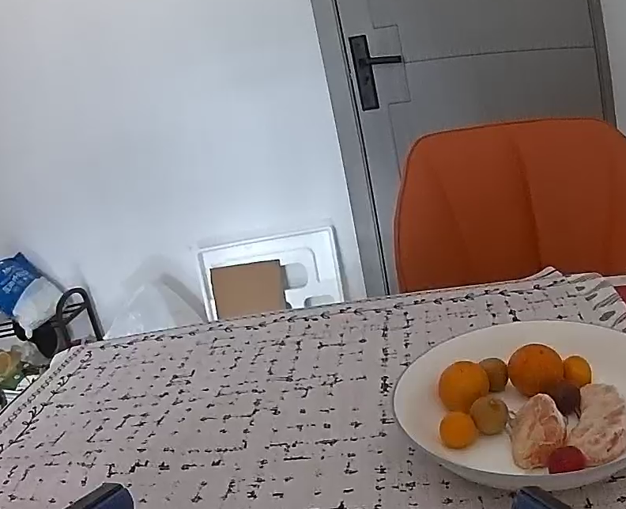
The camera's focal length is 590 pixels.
is the camera less than 0.3 m away from the spot at (316, 350)
No
Checking: how far is the spot at (549, 16) from the spot at (13, 218)?
Roughly 2.01 m
How far away from the viewer does the spot at (165, 297) sit?
Roughly 1.92 m
